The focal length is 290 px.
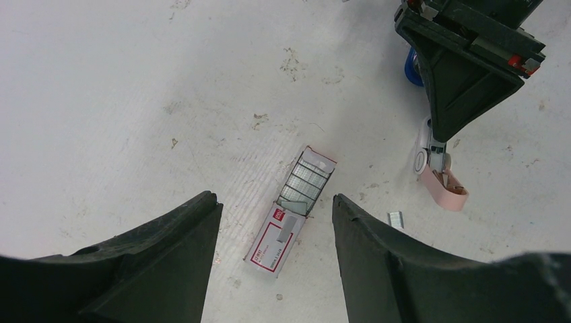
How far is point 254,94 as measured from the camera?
0.315 metres

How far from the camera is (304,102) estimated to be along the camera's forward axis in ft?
1.024

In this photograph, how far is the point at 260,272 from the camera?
305mm

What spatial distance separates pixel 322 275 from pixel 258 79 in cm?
21.8

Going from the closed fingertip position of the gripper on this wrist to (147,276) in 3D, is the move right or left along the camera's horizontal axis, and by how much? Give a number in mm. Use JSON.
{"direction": "left", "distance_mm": 30}

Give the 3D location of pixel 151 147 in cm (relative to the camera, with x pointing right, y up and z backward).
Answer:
(-14.5, 2.0, -31.7)

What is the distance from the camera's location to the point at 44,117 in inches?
12.73

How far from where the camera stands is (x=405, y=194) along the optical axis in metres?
0.303

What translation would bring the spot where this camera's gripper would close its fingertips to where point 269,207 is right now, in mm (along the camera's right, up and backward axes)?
(-10, -28, -159)

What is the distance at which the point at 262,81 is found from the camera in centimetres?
31.5

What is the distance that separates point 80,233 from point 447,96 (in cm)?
38.8

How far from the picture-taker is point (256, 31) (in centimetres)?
31.8

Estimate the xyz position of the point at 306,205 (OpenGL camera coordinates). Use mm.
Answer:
(23, -41, -298)

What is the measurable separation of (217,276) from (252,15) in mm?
285

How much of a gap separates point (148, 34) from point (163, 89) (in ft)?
0.215

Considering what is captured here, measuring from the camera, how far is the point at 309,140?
1.016ft

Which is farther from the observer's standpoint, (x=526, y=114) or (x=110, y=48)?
(x=110, y=48)

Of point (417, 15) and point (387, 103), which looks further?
point (387, 103)

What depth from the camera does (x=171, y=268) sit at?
0.088 meters

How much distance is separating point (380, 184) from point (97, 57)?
341 mm

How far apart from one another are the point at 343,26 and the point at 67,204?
359mm

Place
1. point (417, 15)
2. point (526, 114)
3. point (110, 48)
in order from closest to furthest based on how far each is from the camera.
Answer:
point (417, 15)
point (526, 114)
point (110, 48)

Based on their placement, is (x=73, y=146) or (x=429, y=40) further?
(x=73, y=146)

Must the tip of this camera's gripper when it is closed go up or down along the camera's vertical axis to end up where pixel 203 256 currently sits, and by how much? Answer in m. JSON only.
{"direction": "down", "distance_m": 0.021}

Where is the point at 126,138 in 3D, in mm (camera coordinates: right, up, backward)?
(-172, 29, -318)

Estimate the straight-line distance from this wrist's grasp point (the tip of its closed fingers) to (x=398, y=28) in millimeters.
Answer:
158

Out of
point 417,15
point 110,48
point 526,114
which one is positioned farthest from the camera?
point 110,48
